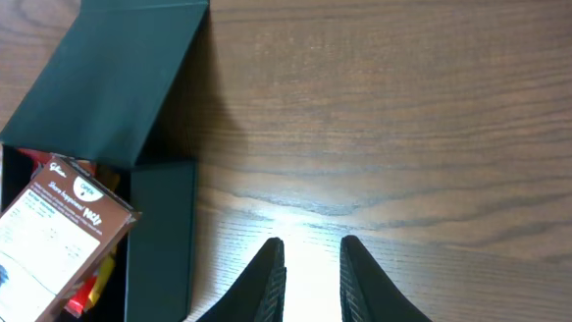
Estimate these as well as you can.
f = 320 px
To keep a napkin apart from the lid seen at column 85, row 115, which side of the photo, right or left, should it be placed on?
Right
From the camera's view, does the lid add to the count of things on the gripper's right side?
No
